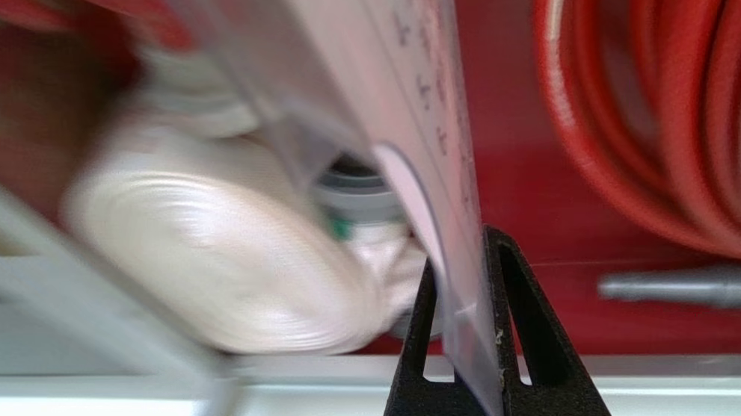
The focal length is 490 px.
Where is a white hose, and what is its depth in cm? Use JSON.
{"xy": [185, 207], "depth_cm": 34.2}
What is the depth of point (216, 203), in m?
0.342
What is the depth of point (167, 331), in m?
0.444
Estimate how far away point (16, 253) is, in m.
0.323
